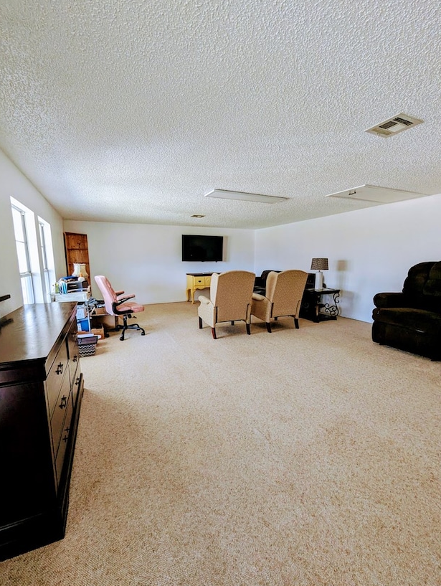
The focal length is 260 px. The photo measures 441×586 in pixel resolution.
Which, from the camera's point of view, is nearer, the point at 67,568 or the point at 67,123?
the point at 67,568

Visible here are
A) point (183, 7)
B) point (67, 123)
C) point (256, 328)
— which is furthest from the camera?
point (256, 328)

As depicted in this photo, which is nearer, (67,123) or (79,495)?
(79,495)

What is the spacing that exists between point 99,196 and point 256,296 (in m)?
2.91

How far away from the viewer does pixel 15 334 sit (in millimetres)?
1415

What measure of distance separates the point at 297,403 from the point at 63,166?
323cm

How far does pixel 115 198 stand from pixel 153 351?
237 cm

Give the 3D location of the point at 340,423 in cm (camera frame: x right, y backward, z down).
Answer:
(93, -198, 102)

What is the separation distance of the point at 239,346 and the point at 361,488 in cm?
235

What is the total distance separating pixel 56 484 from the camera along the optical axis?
1.15m

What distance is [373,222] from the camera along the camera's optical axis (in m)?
4.81

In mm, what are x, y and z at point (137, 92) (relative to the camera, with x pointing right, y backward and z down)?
(-472, -1475, -1133)

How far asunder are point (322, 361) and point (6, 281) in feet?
10.9

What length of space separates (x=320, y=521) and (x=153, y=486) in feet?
2.90

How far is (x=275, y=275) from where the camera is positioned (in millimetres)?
4136

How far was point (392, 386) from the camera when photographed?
252 centimetres

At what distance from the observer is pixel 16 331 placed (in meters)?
1.48

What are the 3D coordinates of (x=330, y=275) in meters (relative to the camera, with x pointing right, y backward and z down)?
(2.46, -5.72, -0.39)

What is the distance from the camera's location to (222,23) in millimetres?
1038

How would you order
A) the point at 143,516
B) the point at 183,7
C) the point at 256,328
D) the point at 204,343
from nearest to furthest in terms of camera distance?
the point at 183,7 < the point at 143,516 < the point at 204,343 < the point at 256,328

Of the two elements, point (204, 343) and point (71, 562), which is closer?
point (71, 562)

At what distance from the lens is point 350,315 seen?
5.37 meters

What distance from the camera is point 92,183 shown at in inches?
125
